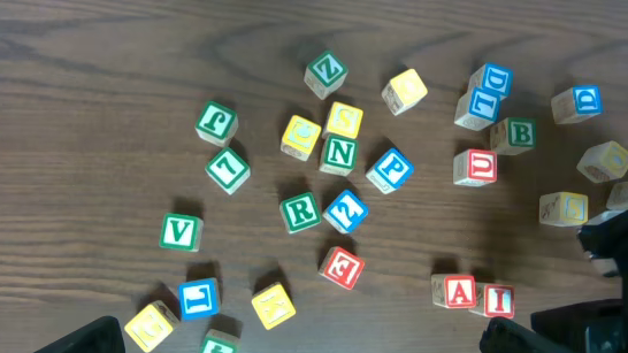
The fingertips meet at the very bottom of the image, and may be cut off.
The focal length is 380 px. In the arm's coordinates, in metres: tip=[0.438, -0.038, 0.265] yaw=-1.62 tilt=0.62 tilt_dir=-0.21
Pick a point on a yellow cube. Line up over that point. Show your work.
Yellow cube: at (272, 304)
Where the gripper would land: (266, 287)
Gap right in the image: about 0.006 m
Gap up in the image: about -0.015 m
Image right, in the arm's axes = (cos(yaw), sin(yaw)) = (cos(-1.62), sin(-1.62)) = (-0.049, -0.999)
Image up, in the arm's axes = (-sin(yaw), cos(yaw)) = (0.999, -0.049)
Move = gap right * image right + gap up * image up = 0.006 * (-0.049, -0.999) + (-0.015) * (0.999, -0.049) = (-0.015, -0.005) m
Target = tip + move = (0.438, -0.038) + (-0.015, -0.005) = (0.423, -0.043) m
Length of the move = sqrt((-0.015)^2 + (-0.005)^2) = 0.016 m
Lined up already (within 0.02 m)? 0.016 < 0.02, so yes
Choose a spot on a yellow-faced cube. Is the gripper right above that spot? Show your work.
Yellow-faced cube: at (300, 137)
Where the gripper would land: (266, 287)
Gap right in the image: about 0.029 m
Gap up in the image: about 0.139 m
Image right, in the arm's axes = (cos(yaw), sin(yaw)) = (cos(-1.62), sin(-1.62)) = (-0.049, -0.999)
Image up, in the arm's axes = (-sin(yaw), cos(yaw)) = (0.999, -0.049)
Move = gap right * image right + gap up * image up = 0.029 * (-0.049, -0.999) + 0.139 * (0.999, -0.049) = (0.137, -0.036) m
Target = tip + move = (0.438, -0.038) + (0.137, -0.036) = (0.575, -0.074) m
Length of the move = sqrt(0.137^2 + (-0.036)^2) = 0.142 m
Lined up (within 0.02 m)? 0.142 >= 0.02, so no
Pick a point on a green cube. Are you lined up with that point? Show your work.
Green cube: at (216, 128)
Where the gripper would land: (266, 287)
Gap right in the image: about -0.049 m
Gap up in the image: about 0.144 m
Image right, in the arm's axes = (cos(yaw), sin(yaw)) = (cos(-1.62), sin(-1.62)) = (-0.049, -0.999)
Image up, in the arm's axes = (-sin(yaw), cos(yaw)) = (0.999, -0.049)
Move = gap right * image right + gap up * image up = -0.049 * (-0.049, -0.999) + 0.144 * (0.999, -0.049) = (0.146, 0.042) m
Target = tip + move = (0.438, -0.038) + (0.146, 0.042) = (0.584, 0.004) m
Length of the move = sqrt(0.146^2 + 0.042^2) = 0.152 m
Lined up (within 0.02 m)? 0.152 >= 0.02, so no
